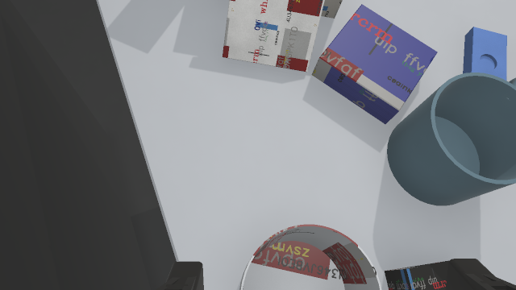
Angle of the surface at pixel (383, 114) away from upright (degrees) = 0
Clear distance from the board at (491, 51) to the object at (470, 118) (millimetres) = 25
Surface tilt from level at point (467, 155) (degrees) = 0
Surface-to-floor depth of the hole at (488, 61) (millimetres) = 4
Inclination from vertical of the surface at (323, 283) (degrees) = 90
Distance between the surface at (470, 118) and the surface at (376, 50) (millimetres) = 105
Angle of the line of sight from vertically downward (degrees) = 21
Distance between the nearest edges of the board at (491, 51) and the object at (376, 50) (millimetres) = 43
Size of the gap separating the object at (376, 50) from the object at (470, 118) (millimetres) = 9
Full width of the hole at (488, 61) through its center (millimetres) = 18
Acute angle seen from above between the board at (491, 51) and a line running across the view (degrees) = 77
